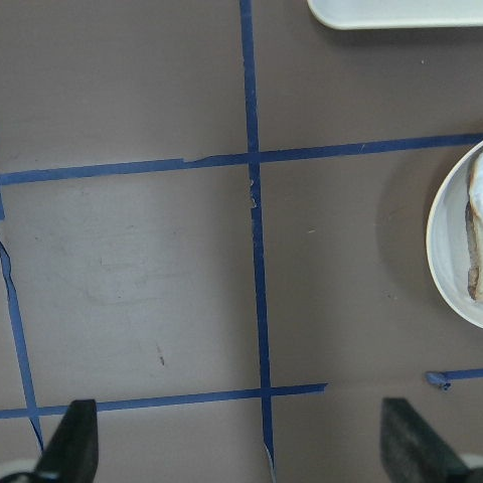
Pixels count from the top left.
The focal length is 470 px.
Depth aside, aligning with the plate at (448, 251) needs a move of twenty-two centimetres right and two centimetres up.
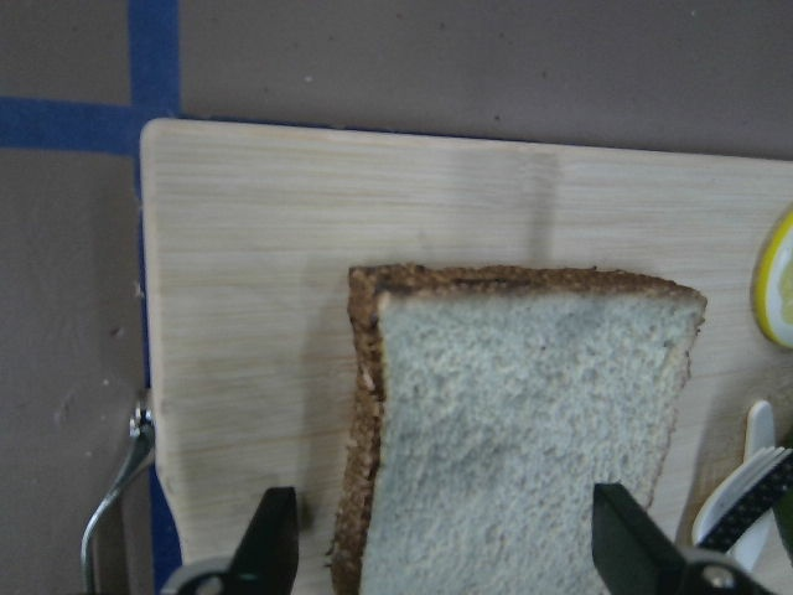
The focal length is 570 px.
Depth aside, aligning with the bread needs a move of two centimetres right and four centimetres up.
